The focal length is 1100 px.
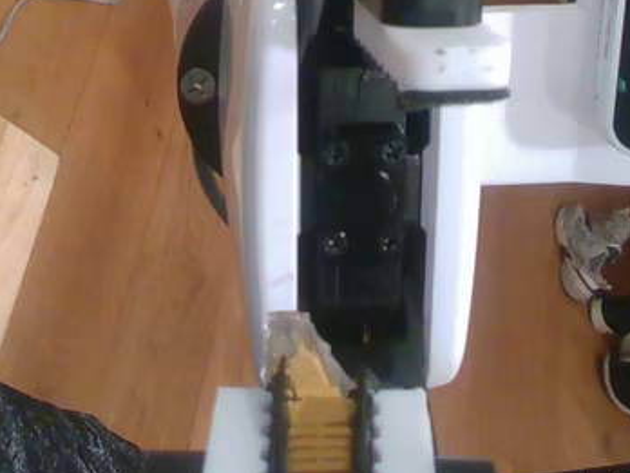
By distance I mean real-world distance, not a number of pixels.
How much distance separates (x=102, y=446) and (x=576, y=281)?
7.551 ft

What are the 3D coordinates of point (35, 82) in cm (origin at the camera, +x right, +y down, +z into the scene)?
(-43.7, -24.1, 172.5)

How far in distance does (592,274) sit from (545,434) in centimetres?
46.6

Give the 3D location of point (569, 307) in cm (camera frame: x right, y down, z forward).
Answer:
(63.9, 17.7, 278.2)

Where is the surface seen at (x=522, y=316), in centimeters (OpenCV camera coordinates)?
(48.6, 18.6, 259.4)

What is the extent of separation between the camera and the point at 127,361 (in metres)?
1.74

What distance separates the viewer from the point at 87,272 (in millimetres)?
1717

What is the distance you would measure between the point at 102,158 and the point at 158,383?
0.37m

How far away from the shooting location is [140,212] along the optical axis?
1.83 metres

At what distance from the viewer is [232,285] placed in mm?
1957

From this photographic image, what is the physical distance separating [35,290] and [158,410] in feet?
0.94

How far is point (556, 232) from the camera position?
2821 millimetres

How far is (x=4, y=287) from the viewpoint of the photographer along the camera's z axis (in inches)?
27.09

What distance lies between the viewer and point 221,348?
1904mm

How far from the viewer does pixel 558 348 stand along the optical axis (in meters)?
2.69

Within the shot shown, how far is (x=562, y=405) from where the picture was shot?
2645 mm

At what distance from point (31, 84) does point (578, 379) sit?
1.60 meters
